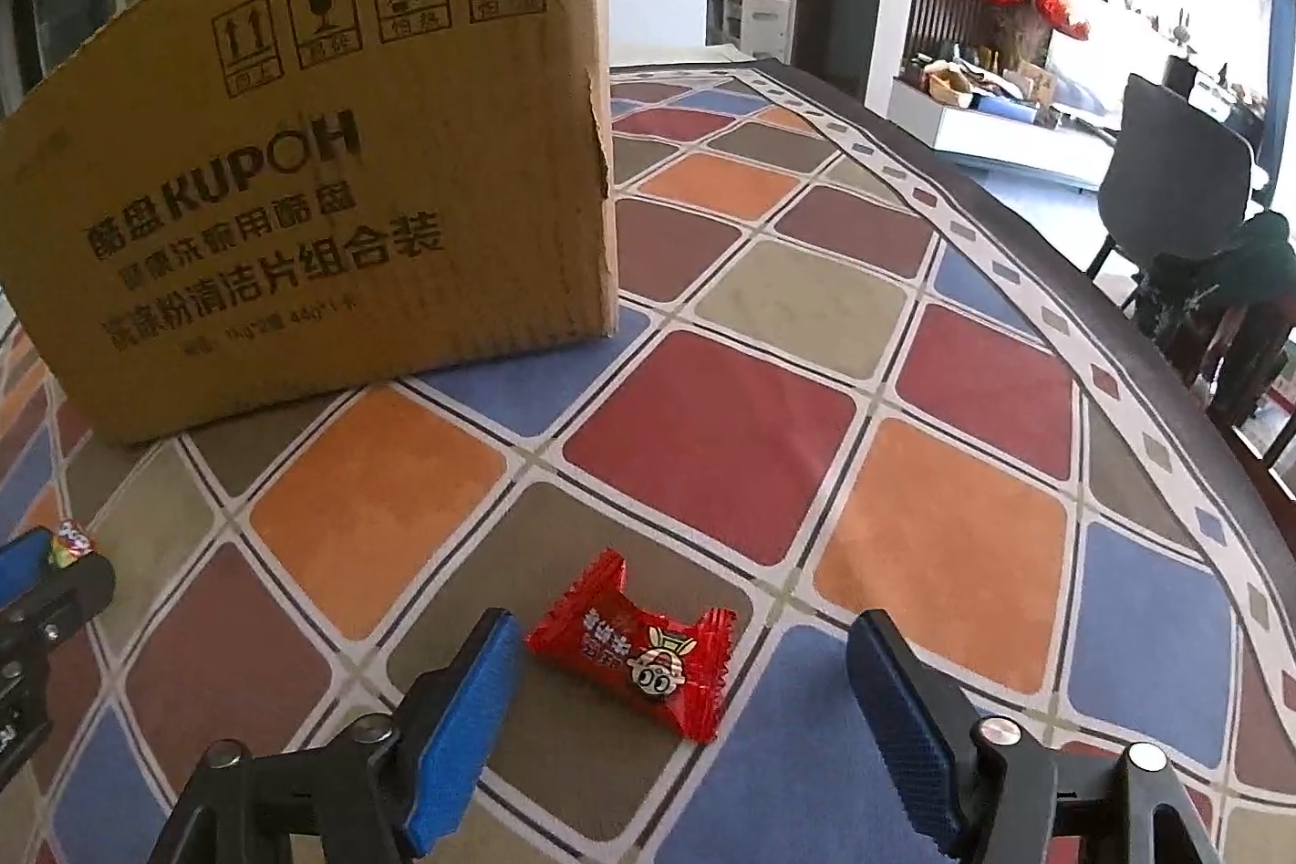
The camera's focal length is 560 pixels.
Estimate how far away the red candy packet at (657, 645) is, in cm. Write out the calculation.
Physical size ≈ 3.8 cm
Opposite edges: (565, 594), (724, 682)
Apparent size = √((724 − 565)² + (682 − 594)²) = 182 px
Distance from the camera = focal length × physical size / apparent size = 560 × 3.8 / 182 = 11.7 cm
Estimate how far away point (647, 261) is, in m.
0.215
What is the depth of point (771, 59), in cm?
48.5
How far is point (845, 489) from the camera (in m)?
0.148
